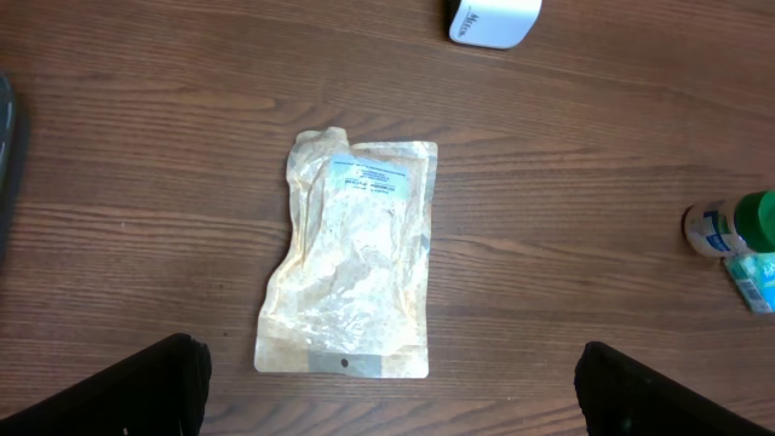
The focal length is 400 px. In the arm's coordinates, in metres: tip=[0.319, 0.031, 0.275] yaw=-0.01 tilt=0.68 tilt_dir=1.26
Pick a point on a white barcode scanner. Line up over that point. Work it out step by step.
White barcode scanner: at (491, 24)
Going straight down, the gripper lands at: (317, 310)
Error right in the picture ≈ 0.169 m
Error up in the picture ≈ 0.299 m
Picture right, in the arm's axes = (cos(yaw), sin(yaw)) = (cos(-0.01), sin(-0.01)) = (1.000, -0.010)
Picture up, in the arm's axes = (-sin(yaw), cos(yaw)) = (0.010, 1.000)
Move = error right * picture right + error up * picture up = 0.169 * (1.000, -0.010) + 0.299 * (0.010, 1.000) = (0.172, 0.297) m
Goal = tip + move = (0.319, 0.031) + (0.172, 0.297) = (0.491, 0.328) m
Distance to move = sqrt(0.172^2 + 0.297^2) = 0.343 m
Lined up before moving (within 0.02 m)? 0.343 >= 0.02, so no
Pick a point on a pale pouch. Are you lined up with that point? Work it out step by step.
Pale pouch: at (343, 310)
Going straight down, the gripper lands at: (317, 310)
Error right in the picture ≈ 0.023 m
Error up in the picture ≈ 0.000 m
Picture right, in the arm's axes = (cos(yaw), sin(yaw)) = (cos(-0.01), sin(-0.01)) = (1.000, -0.010)
Picture up, in the arm's axes = (-sin(yaw), cos(yaw)) = (0.010, 1.000)
Move = error right * picture right + error up * picture up = 0.023 * (1.000, -0.010) + 0.000 * (0.010, 1.000) = (0.023, 0.000) m
Goal = tip + move = (0.319, 0.031) + (0.023, 0.000) = (0.342, 0.031) m
Distance to move = sqrt(0.023^2 + 0.000^2) = 0.023 m
Lined up (within 0.02 m)? 0.023 >= 0.02, so no
